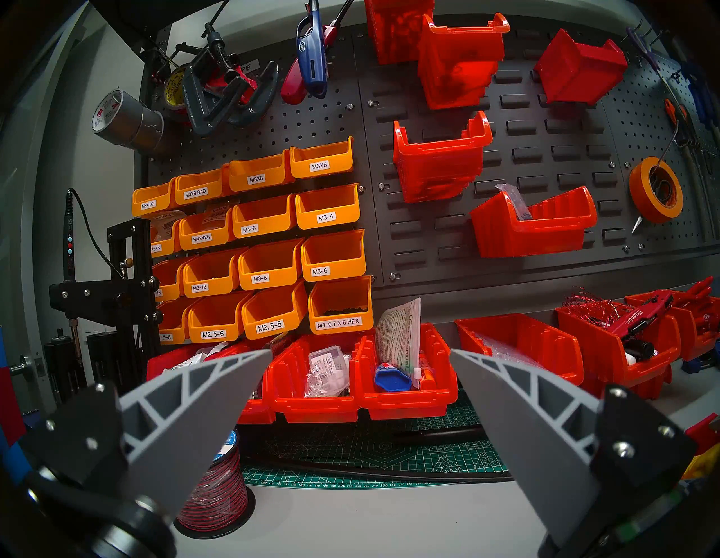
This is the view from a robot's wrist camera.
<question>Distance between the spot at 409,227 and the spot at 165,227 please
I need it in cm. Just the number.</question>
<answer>43.0</answer>
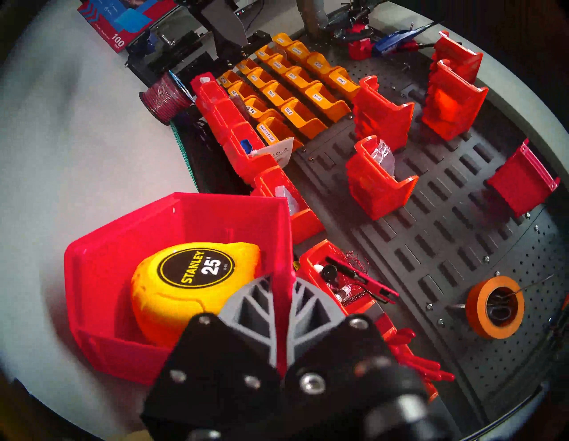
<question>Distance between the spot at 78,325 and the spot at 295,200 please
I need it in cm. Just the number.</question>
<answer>39.8</answer>
